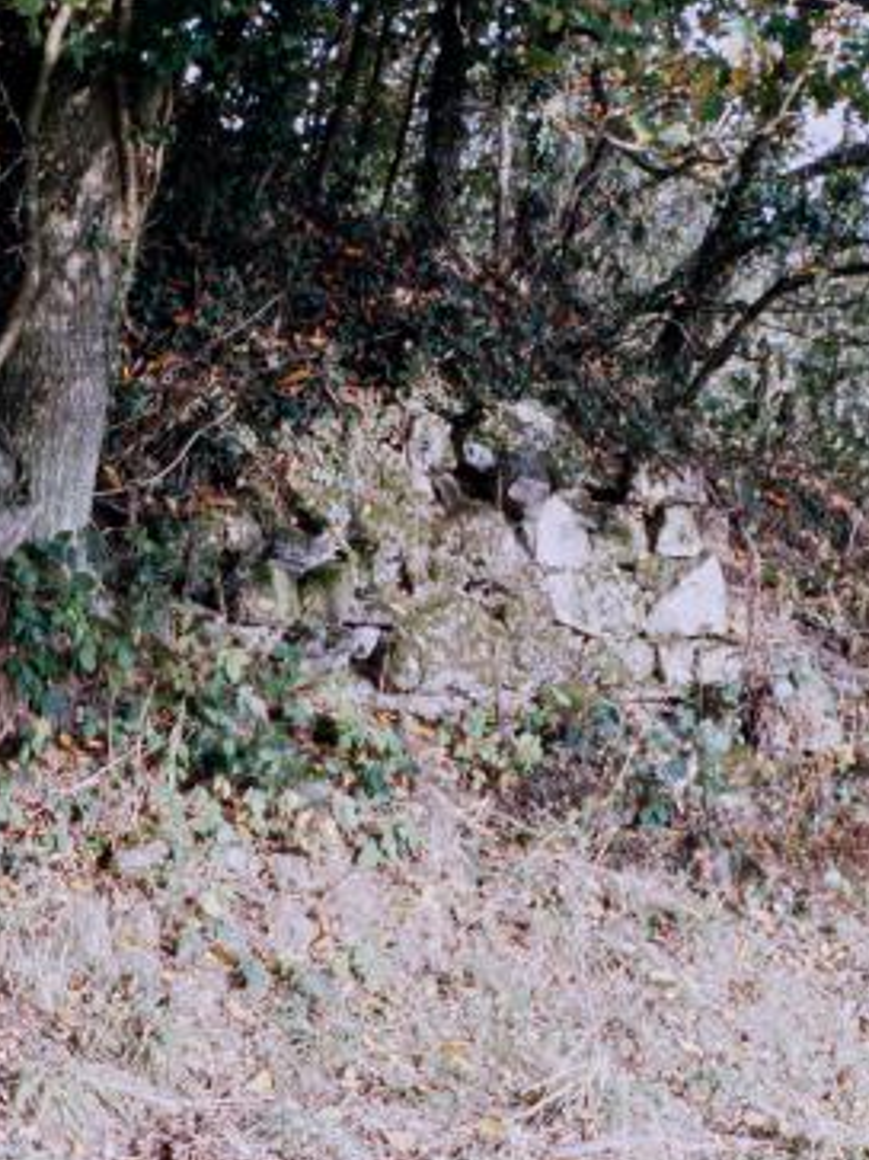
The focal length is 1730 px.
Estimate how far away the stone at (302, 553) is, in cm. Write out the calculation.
Edge pixels: (269, 561), (346, 549)
Physical size ≈ 40.1 cm
Apparent size = √((346 − 269)² + (561 − 549)²) = 78 px
Depth = focal length × physical size ÷ apparent size = 1730 × 40.1 ÷ 78 = 889.4 cm
